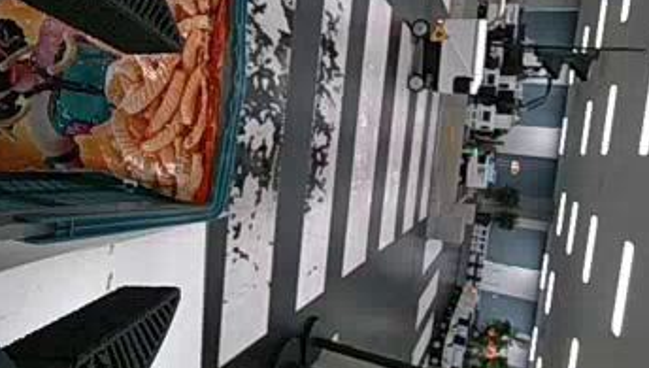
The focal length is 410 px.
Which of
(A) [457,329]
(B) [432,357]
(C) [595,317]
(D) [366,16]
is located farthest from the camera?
(A) [457,329]

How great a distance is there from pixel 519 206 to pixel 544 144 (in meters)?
2.294

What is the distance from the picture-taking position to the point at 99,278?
0.408m

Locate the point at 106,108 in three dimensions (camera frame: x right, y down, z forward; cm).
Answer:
(-13.2, -4.6, 24.8)

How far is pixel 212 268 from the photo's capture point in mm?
1761

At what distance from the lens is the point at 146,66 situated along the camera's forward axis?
25.3 centimetres

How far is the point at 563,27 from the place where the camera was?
12.814 m

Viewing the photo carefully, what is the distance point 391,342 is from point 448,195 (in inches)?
117.40

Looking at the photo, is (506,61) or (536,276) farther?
(536,276)

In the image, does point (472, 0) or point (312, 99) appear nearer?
point (312, 99)

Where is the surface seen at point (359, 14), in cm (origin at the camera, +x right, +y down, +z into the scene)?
(24.7, -120.1, 283.6)

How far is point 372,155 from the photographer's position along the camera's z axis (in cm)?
350.8

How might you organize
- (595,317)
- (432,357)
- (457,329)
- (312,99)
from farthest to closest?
(457,329)
(432,357)
(595,317)
(312,99)

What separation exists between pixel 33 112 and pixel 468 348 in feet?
36.688

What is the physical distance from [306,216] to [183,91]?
2262 mm

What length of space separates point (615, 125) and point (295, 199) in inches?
266.10

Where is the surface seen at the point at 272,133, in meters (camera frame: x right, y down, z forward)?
(-0.257, -0.256, 2.047)

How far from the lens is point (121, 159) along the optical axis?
258 mm

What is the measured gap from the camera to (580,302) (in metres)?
7.598

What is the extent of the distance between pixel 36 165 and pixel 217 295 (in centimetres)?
167.3

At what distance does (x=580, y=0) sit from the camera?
12.609 m

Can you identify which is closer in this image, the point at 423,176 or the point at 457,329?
the point at 423,176

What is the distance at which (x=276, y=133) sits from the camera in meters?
2.071
